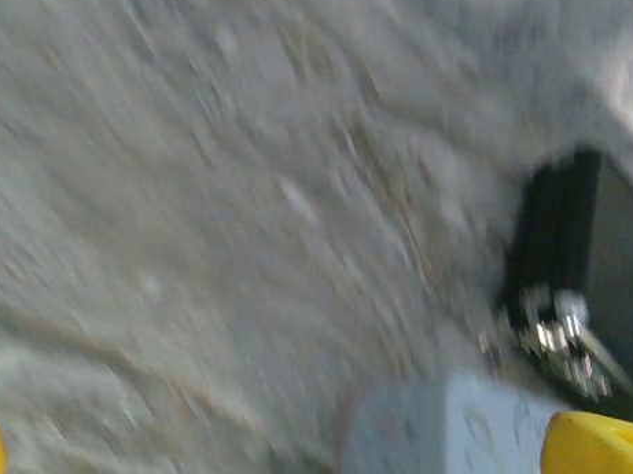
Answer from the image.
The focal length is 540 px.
camera range to the black box seen at (613, 285) - 39.1 cm.
L/R of the black box seen at (613, 285) w.r.t. gripper - Right.
